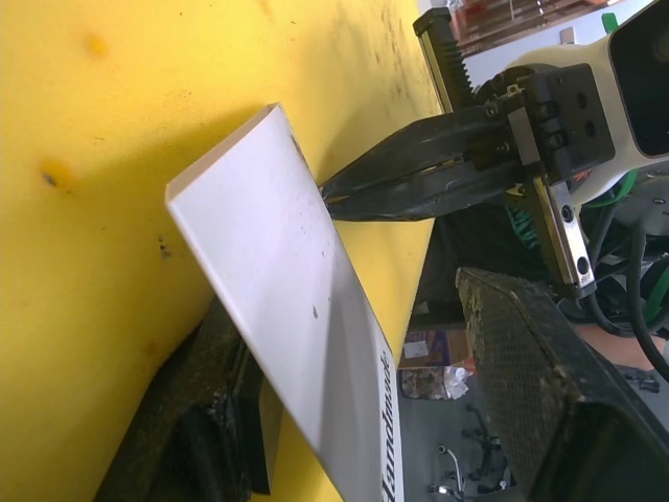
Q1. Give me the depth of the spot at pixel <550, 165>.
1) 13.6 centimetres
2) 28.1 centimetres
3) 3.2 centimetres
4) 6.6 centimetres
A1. 1)

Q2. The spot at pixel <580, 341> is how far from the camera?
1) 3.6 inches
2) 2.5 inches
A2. 2)

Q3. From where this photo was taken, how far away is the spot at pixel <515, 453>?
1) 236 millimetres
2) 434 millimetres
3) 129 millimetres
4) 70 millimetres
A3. 4)

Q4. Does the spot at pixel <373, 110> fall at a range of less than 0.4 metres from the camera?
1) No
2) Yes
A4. 2)

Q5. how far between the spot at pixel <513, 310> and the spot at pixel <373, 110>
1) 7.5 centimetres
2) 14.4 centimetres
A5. 2)

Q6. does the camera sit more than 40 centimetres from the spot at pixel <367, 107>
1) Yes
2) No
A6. 2)

